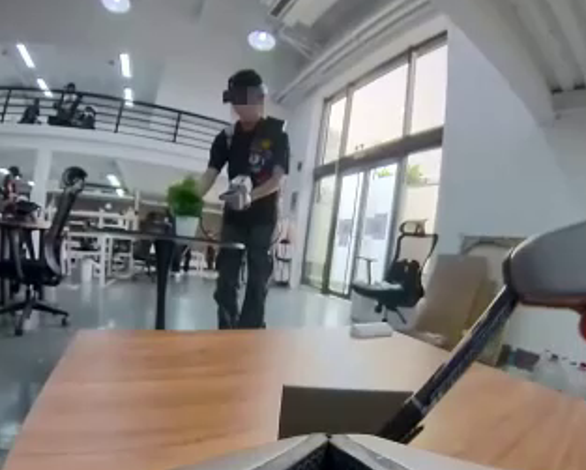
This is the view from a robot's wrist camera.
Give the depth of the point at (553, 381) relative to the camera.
1.62 m
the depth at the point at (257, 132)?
1.66 m
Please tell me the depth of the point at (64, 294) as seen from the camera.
2.76 m
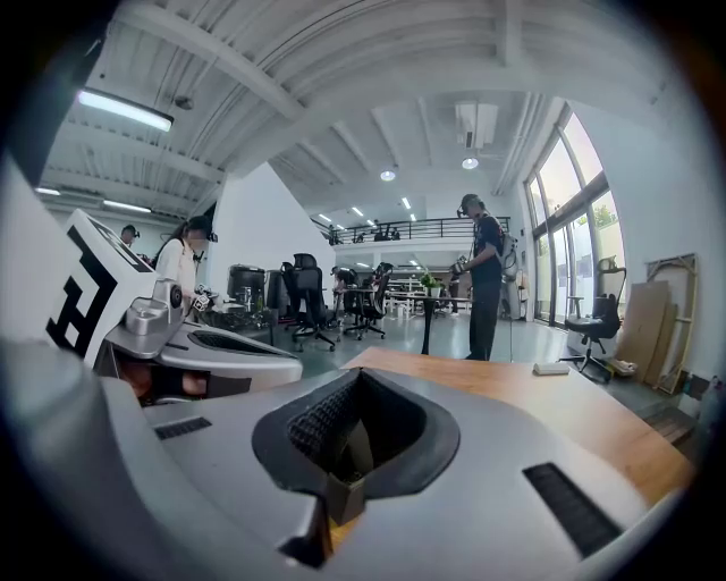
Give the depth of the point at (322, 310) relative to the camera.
1.90 m
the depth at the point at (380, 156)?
5.35 m
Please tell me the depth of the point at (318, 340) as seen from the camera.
2.28 m
